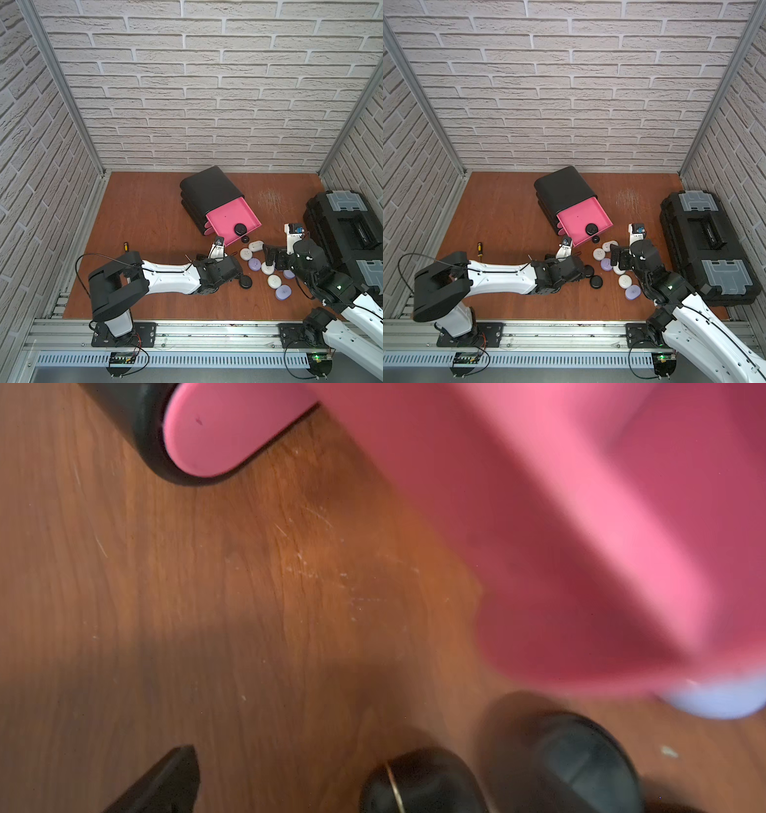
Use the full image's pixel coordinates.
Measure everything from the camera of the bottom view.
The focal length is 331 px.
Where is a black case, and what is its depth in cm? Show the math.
Pixel: (418, 805)
Opposite edges: (359, 799), (484, 799)
Span in the image = 484 − 359 = 125 px
True span ≈ 4.6 cm
Depth = focal length × true span / span in the image = 331 × 4.6 / 125 = 12.2 cm
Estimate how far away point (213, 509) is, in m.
0.171
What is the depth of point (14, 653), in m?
0.147
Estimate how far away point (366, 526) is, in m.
0.171
